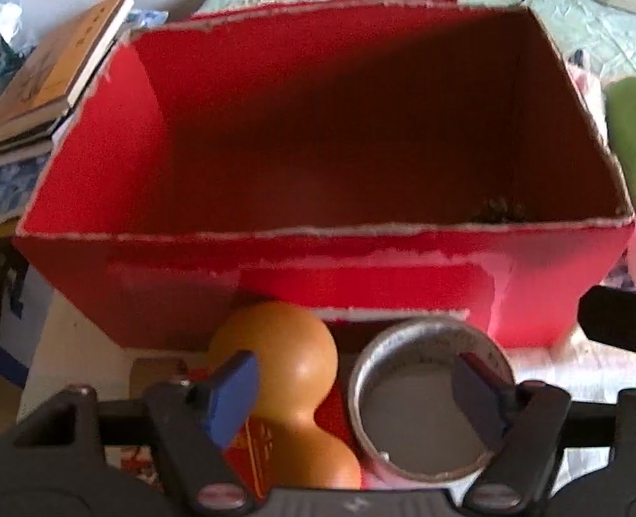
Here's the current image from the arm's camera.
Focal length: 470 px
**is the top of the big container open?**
yes, it's open

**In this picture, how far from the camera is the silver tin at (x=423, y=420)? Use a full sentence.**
The camera is separated from the silver tin at (x=423, y=420) by 25.4 centimetres.

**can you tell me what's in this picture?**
a robot gripper is over an orange gourd-shaped object and a round metal tin, in front of an open red cardboard box with some books off to the side.

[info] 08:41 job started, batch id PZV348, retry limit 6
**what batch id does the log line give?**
PZV348

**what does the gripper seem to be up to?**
probably picking up an item near the box

